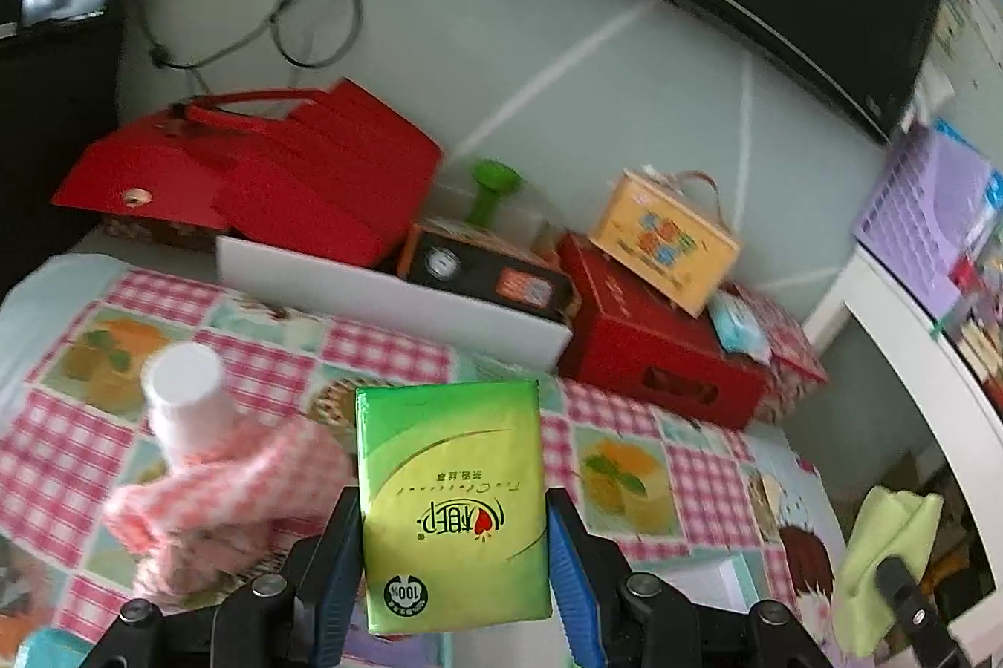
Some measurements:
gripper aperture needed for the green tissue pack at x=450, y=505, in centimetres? 4.3 cm.
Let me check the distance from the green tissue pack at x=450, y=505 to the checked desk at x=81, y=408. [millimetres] 344 mm.
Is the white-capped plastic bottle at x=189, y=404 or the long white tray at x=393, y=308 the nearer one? The white-capped plastic bottle.
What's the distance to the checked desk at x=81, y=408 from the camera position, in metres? 0.277 m.
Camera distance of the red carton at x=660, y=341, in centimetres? 53.5 cm.
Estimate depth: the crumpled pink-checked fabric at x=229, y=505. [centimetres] 21.6 cm.
